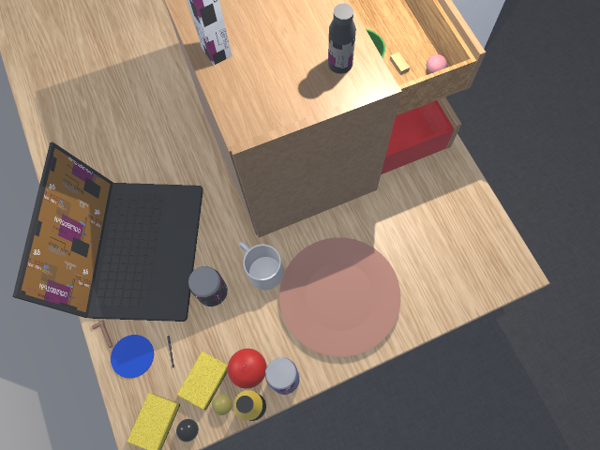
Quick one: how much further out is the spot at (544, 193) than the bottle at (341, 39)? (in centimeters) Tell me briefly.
By about 133.4 centimetres.
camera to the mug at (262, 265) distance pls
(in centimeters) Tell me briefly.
The depth is 119.3 centimetres.
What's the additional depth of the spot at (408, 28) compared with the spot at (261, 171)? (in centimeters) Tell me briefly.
It's 14.4 centimetres deeper.
